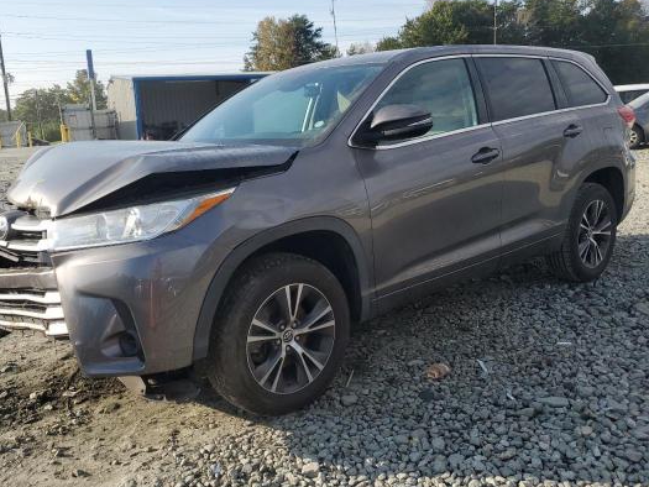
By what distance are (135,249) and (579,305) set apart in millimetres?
3280

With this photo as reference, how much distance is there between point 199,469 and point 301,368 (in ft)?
2.23

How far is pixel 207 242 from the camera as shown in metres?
2.65

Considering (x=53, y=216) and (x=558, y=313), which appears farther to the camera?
(x=558, y=313)

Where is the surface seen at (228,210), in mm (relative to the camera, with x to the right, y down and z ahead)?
(-429, -146, 2730)

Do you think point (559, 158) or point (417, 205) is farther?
point (559, 158)

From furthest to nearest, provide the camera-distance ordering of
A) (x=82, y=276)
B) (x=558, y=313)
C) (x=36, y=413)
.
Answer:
(x=558, y=313) → (x=36, y=413) → (x=82, y=276)

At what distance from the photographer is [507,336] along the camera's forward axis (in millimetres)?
3997

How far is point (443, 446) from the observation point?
2.81 meters

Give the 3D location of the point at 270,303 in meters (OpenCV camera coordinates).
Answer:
(-0.26, 0.28, 2.92)

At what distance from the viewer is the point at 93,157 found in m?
3.02

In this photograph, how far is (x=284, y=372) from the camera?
308cm

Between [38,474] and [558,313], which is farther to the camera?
[558,313]

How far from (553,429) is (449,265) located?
1134mm

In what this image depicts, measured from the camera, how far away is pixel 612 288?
4.81 metres

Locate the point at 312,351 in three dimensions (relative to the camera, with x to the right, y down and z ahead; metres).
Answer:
(-0.06, 0.55, 3.11)

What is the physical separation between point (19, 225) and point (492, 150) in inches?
108

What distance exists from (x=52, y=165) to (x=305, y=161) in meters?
1.32

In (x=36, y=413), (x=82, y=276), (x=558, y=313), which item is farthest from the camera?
(x=558, y=313)

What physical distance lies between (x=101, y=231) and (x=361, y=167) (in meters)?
1.35

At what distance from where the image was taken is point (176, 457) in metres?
2.81

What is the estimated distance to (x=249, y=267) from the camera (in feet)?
9.43

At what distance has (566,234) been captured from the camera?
4.62 meters
